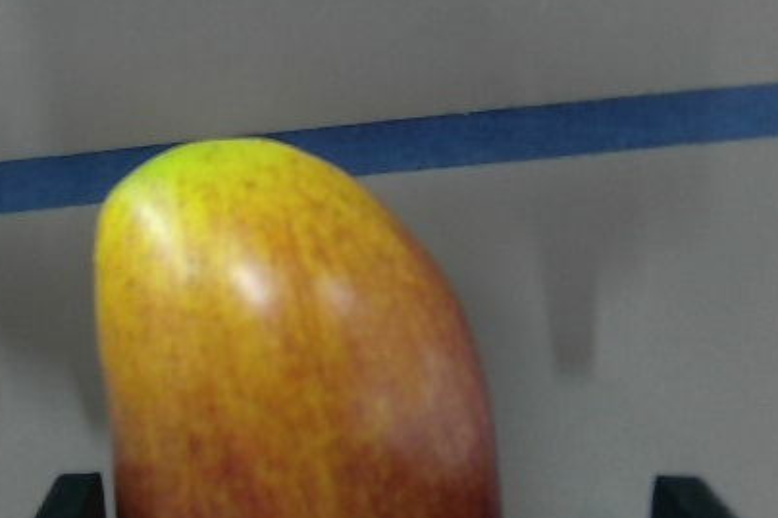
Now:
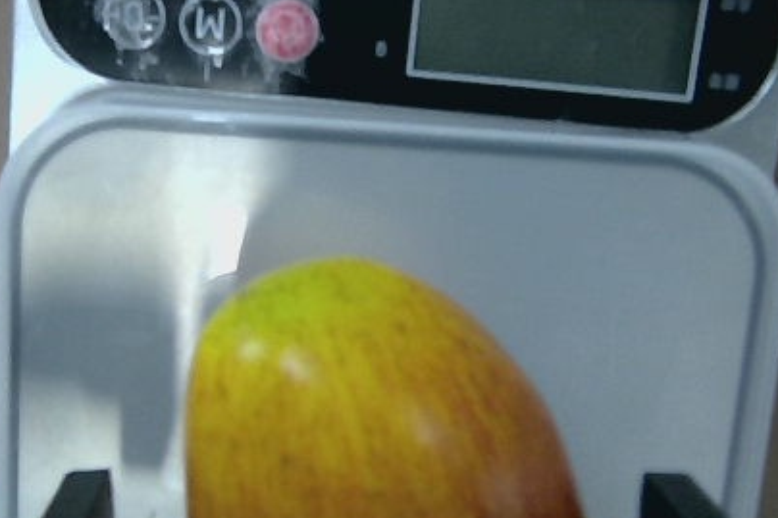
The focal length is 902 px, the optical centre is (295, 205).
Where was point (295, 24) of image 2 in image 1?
out of view
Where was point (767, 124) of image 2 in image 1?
out of view
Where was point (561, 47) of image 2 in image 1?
out of view
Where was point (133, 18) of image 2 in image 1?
out of view
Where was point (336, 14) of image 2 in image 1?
out of view
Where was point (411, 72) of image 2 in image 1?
out of view
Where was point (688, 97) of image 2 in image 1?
out of view
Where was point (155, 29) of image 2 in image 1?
out of view
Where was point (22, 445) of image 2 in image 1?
out of view
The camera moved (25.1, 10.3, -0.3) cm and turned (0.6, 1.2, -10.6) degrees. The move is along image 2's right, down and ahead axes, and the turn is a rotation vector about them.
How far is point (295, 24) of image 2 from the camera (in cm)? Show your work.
Same point in image 1: out of view, so can't triangulate
Estimated depth ≈ 16.7 cm
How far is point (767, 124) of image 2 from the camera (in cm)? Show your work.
Same point in image 1: out of view, so can't triangulate
Estimated depth ≈ 16.8 cm
